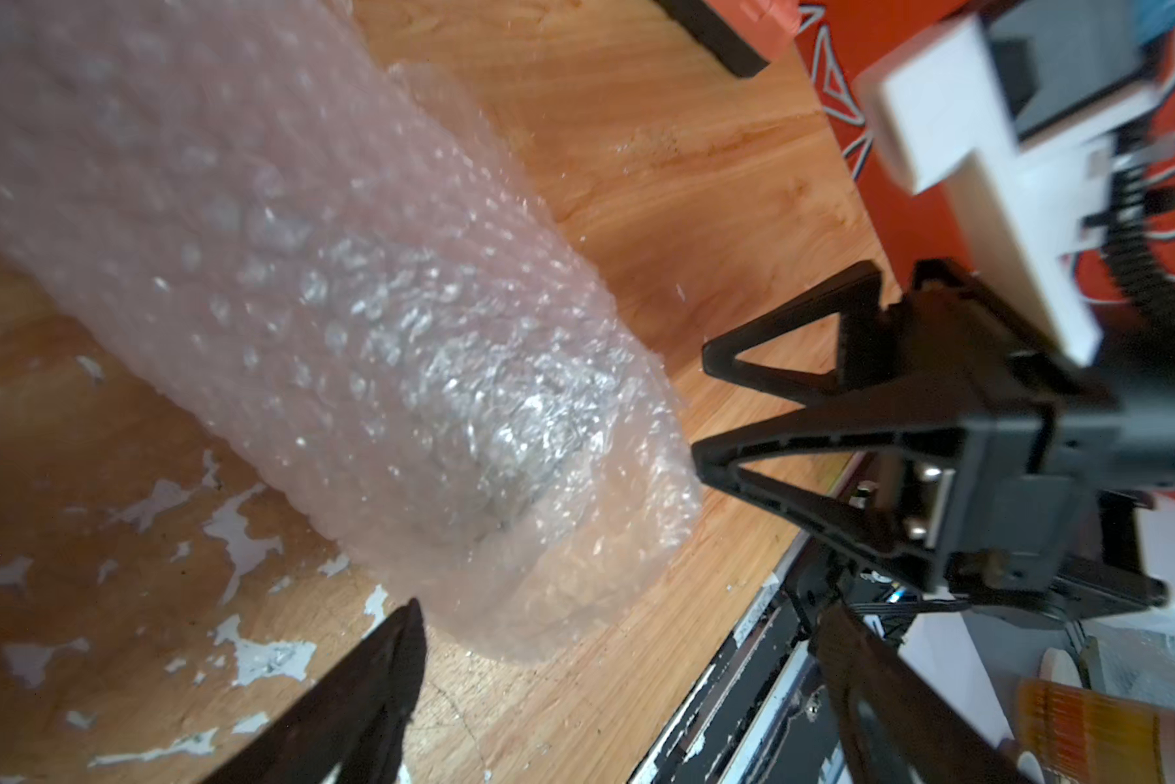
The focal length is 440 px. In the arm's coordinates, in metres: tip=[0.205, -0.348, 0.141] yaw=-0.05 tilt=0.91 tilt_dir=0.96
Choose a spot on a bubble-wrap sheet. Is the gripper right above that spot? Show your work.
Bubble-wrap sheet: pixel (308, 254)
Going straight down, the gripper lands at: (474, 568)
Gap right in the image ~ -0.068 m
Gap up in the image ~ 0.075 m
Image right, in the arm's axes = (cos(yaw), sin(yaw)) = (cos(-0.05), sin(-0.05)) = (0.999, -0.050)
Image up, in the arm's axes = (-sin(yaw), cos(yaw)) = (0.050, 0.999)
Move = gap right * image right + gap up * image up = -0.068 * (0.999, -0.050) + 0.075 * (0.050, 0.999) = (-0.064, 0.078) m
Target = tip + move = (0.205, -0.348) + (-0.064, 0.078) = (0.141, -0.270) m
Distance to move = sqrt((-0.064)**2 + 0.078**2) = 0.101 m
Lined up (within 0.02 m)? 0.101 >= 0.02, so no
